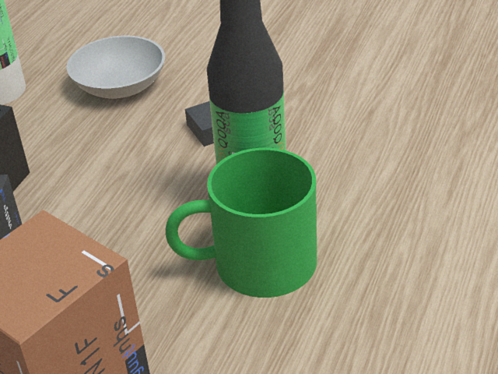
Which has the lower depth value, the mug at (257, 240) or the bowl at (116, 65)?
The mug
What depth does the camera see the spot at pixel (278, 72) at (centimeters)? Don't use digits.
Seventy centimetres
The spot at pixel (261, 258) is how far from the camera (centimeters)? Don't use digits.
Sixty-eight centimetres
Compare the depth of the spot at pixel (240, 275) and the spot at pixel (464, 135). Which is farther?
The spot at pixel (464, 135)
The spot at pixel (145, 47) or the spot at pixel (251, 131): which one is nearer the camera?
The spot at pixel (251, 131)
What is the distance between the camera and the spot at pixel (201, 216) (centimeters)? Don't use digits.
Seventy-nine centimetres
